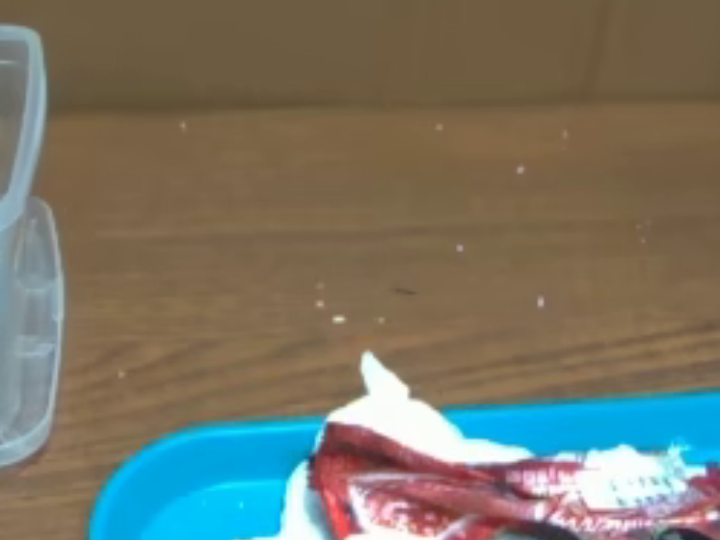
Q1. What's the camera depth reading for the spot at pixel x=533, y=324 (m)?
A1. 0.439

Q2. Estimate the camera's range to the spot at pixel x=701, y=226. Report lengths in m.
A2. 0.538

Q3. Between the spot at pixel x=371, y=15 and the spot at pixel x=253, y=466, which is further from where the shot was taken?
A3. spot at pixel x=371, y=15

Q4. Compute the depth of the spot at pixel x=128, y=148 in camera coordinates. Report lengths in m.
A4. 0.552

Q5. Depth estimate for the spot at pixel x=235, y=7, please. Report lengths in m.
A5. 0.580

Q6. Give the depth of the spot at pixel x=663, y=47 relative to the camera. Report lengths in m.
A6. 0.670

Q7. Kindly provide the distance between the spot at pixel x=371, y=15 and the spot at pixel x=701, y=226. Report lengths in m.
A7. 0.231

